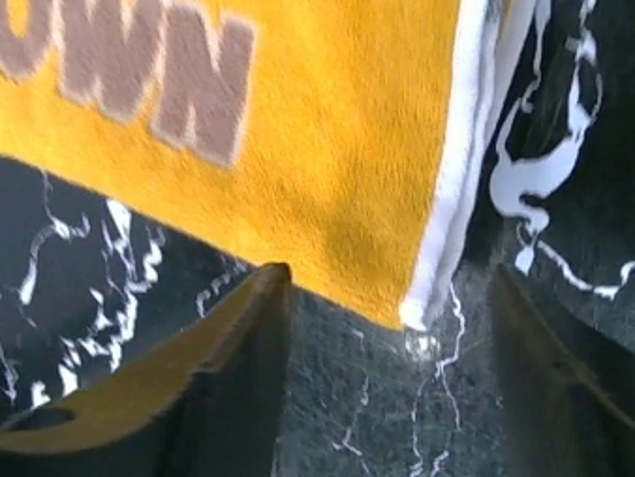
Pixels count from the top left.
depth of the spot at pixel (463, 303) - 194 mm
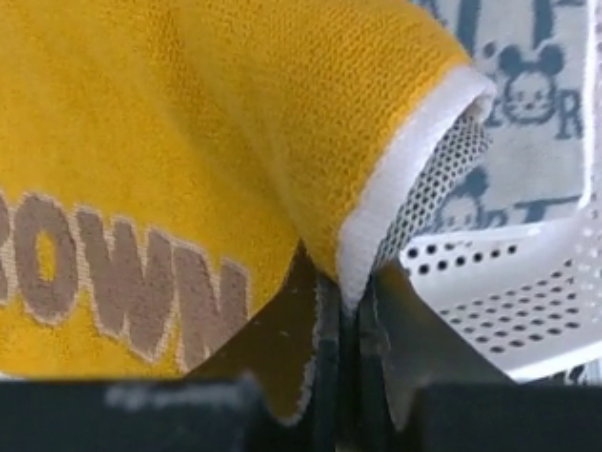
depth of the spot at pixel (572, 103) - 340 mm
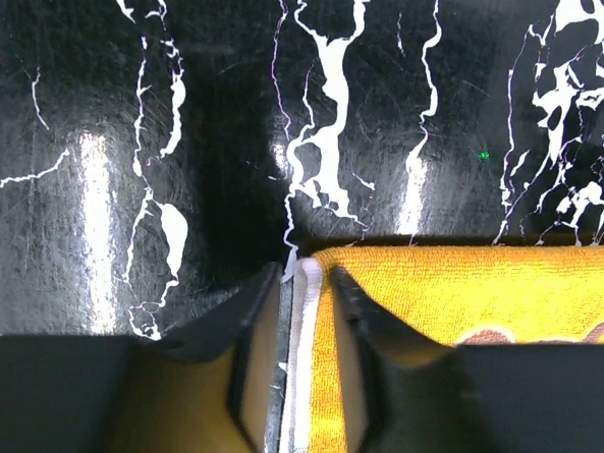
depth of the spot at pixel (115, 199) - 131 mm
